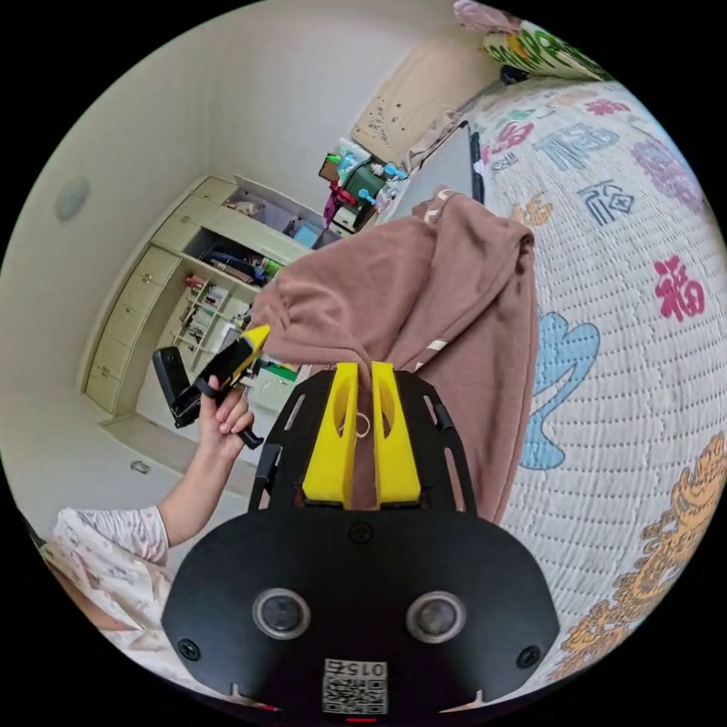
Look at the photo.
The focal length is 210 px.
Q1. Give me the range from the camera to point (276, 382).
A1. 2.429 m or so.

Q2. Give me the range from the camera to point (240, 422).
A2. 0.245 m or so.

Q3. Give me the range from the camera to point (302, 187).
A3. 2.047 m or so.

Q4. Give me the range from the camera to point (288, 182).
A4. 1.997 m or so.

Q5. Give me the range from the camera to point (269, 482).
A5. 0.062 m or so.

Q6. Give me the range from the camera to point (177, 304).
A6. 2.258 m or so.

